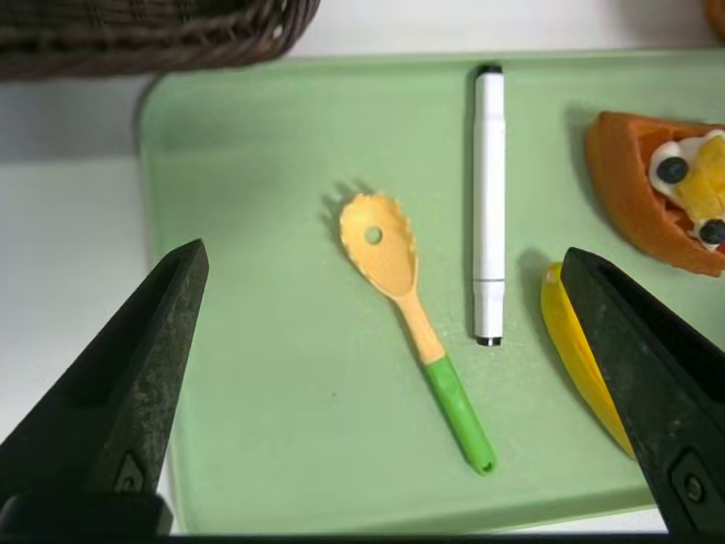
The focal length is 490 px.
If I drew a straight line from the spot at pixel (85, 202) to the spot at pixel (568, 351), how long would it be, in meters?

0.271 meters

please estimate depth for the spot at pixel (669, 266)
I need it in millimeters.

299 millimeters

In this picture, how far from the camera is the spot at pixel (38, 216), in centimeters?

24.7 centimeters

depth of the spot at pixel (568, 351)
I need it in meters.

0.270 meters

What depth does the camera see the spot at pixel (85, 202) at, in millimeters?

250 millimeters

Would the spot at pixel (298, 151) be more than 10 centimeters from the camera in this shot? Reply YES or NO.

YES

